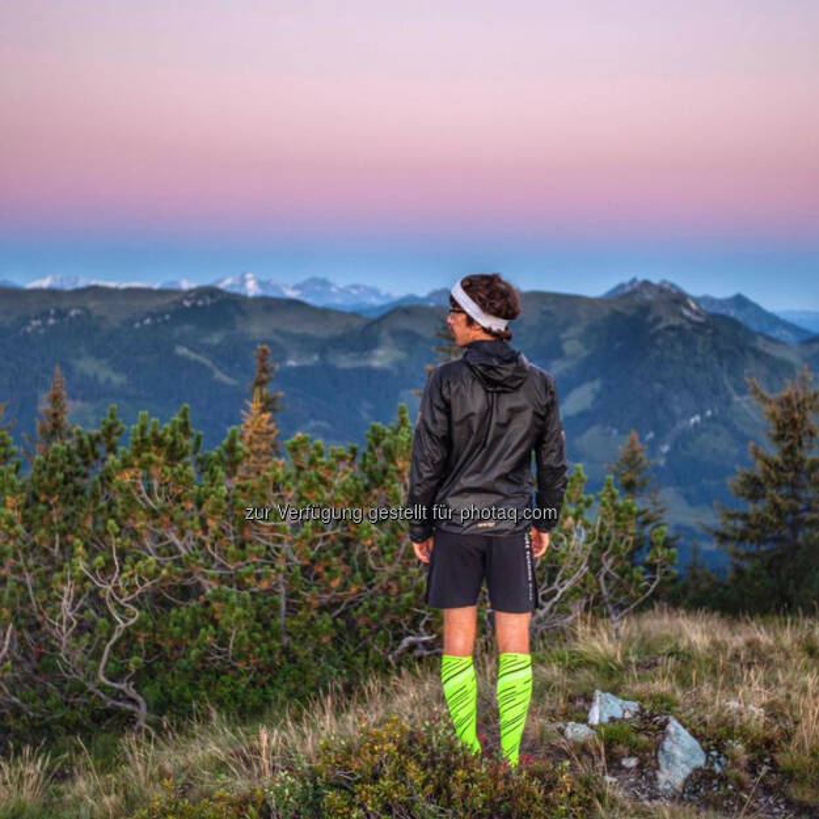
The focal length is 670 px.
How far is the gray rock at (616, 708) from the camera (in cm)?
476.2
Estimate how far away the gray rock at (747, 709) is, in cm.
471.5
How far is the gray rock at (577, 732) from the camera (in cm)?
457.0
